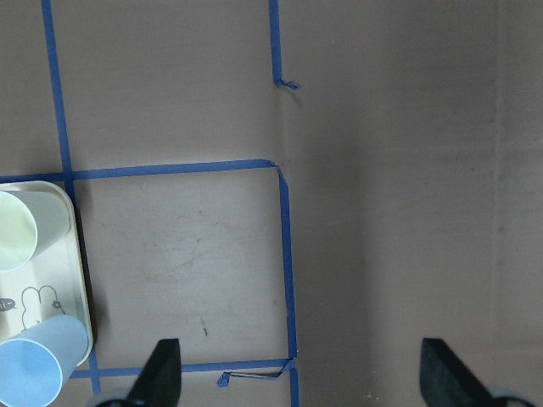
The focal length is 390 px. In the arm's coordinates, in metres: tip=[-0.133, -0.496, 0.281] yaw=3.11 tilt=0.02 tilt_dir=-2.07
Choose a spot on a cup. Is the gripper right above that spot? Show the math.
Cup: pixel (35, 218)
Spot straight below the gripper: (284, 230)
Error right in the image: about -0.235 m
Error up in the image: about 0.032 m
Image right, in the arm's axes = (cos(yaw), sin(yaw)) = (cos(3.11), sin(3.11)) = (-1.000, 0.032)
Image up, in the arm's axes = (-sin(yaw), cos(yaw)) = (-0.032, -1.000)
Move = error right * image right + error up * image up = -0.235 * (-1.000, 0.032) + 0.032 * (-0.032, -1.000) = (0.234, -0.040) m
New position = tip + move = (-0.133, -0.496) + (0.234, -0.040) = (0.101, -0.536) m
Length of the move = sqrt(0.234^2 + (-0.040)^2) = 0.237 m
Lined up (within 0.02 m)? 0.237 >= 0.02, so no
